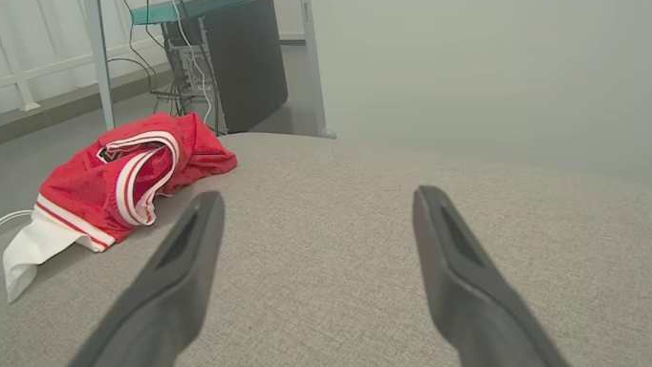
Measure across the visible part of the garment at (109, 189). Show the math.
Physical span ≈ 23.0 cm
Endpoints: (3, 263), (205, 125)
Apparent span = sqrt((205 - 3)^2 + (263 - 125)^2) = 245 px
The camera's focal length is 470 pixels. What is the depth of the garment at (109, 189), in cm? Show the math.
Distance from the camera = focal length * physical span / apparent span = 470 * 23.0 / 245 = 44.1 cm
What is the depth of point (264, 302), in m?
0.32
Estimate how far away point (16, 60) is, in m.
2.25
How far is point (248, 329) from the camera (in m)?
0.30
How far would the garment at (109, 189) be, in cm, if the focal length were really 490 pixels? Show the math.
Distance from the camera = focal length * physical span / apparent span = 490 * 23.0 / 245 = 46.0 cm
